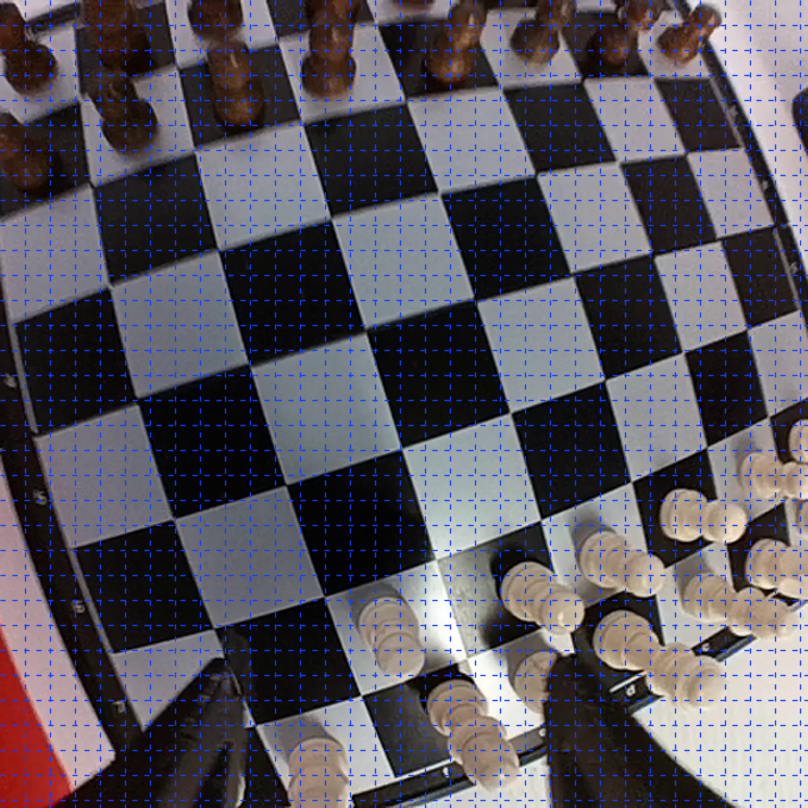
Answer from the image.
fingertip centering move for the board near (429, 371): Right 1 cm, up 3 cm
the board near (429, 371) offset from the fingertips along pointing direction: 8 cm
